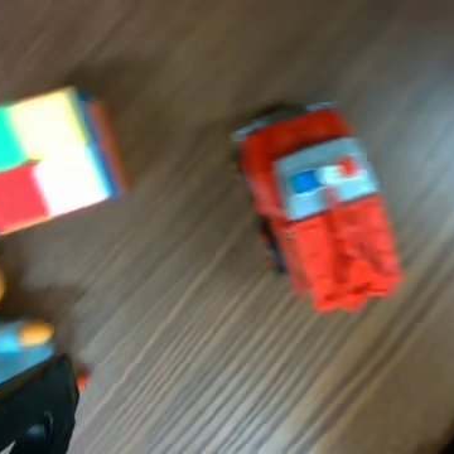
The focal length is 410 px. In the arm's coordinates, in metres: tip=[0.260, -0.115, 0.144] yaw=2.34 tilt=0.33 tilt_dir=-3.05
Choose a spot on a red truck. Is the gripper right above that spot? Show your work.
Red truck: pixel (323, 227)
Going straight down, the gripper lands at: (228, 239)
Error right in the image: about 0.038 m
Error up in the image: about 0.018 m
Image right, in the arm's axes = (cos(yaw), sin(yaw)) = (cos(2.34), sin(2.34)) = (-0.696, 0.718)
Image up, in the arm's axes = (-sin(yaw), cos(yaw)) = (-0.718, -0.696)
Move = error right * image right + error up * image up = 0.038 * (-0.696, 0.718) + 0.018 * (-0.718, -0.696) = (-0.039, 0.015) m
Goal = tip + move = (0.260, -0.115) + (-0.039, 0.015) = (0.221, -0.100) m
Length of the move = sqrt((-0.039)^2 + 0.015^2) = 0.042 m
Lined up (within 0.02 m)? 0.042 >= 0.02, so no
